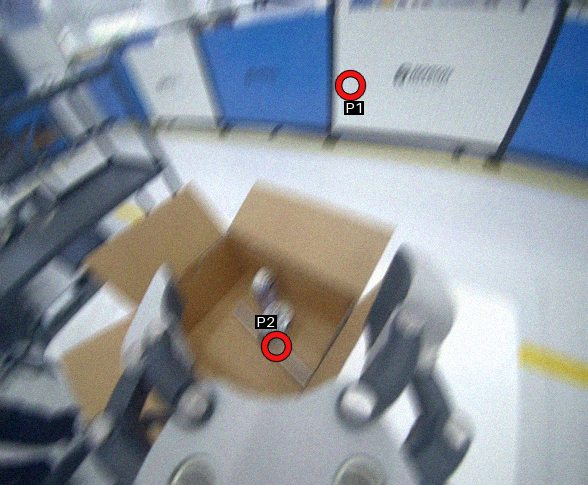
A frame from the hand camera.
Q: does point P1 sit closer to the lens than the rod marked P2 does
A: no
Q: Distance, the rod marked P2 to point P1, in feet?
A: approximately 7.5 ft
